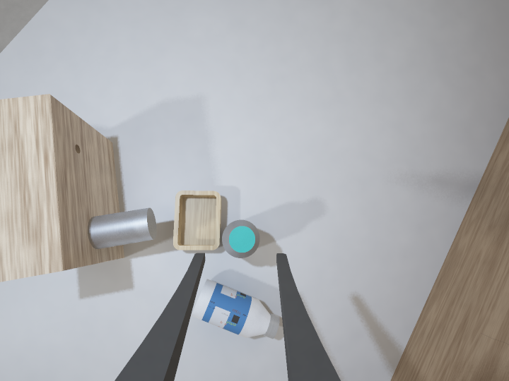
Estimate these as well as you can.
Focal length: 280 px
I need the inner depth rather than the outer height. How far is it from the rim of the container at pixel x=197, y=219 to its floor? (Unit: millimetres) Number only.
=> 24
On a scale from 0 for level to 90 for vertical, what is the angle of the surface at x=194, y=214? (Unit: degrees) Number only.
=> 0
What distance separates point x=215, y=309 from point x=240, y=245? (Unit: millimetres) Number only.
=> 111
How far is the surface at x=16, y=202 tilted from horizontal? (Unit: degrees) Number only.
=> 0
